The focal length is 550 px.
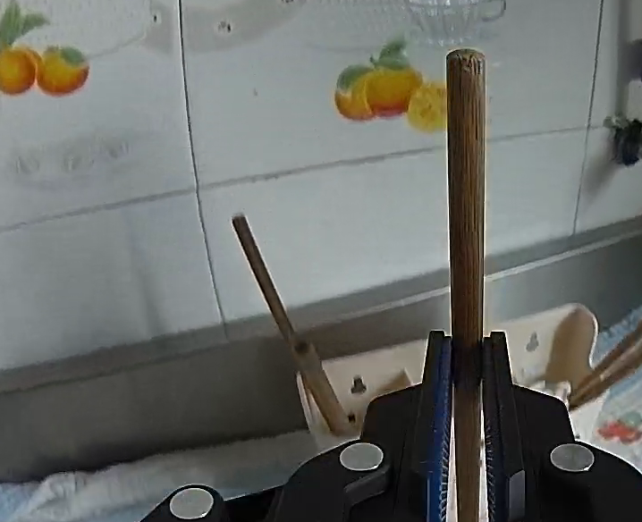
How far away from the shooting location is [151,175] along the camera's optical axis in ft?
1.132

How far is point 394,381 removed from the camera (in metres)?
0.339

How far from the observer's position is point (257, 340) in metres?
0.400

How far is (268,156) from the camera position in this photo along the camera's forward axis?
0.363 meters

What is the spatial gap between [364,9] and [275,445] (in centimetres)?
33.3

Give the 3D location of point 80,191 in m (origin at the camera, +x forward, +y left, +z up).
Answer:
(0.336, 0.160, 0.040)

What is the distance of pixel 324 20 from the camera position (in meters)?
0.328

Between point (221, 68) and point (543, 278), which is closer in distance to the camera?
point (221, 68)

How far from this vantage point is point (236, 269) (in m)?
0.397

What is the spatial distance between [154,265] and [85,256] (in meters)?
0.050

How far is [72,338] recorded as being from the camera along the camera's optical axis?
15.00 inches

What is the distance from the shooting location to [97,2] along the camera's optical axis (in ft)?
0.928

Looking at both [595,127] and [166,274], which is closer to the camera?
[166,274]

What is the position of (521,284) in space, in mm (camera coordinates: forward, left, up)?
(457, -173, -22)

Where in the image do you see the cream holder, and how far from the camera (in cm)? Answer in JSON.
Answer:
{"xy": [375, 378], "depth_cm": 33.5}

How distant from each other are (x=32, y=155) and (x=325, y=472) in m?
0.313

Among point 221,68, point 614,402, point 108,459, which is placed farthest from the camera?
point 614,402

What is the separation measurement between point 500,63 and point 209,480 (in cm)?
39.1
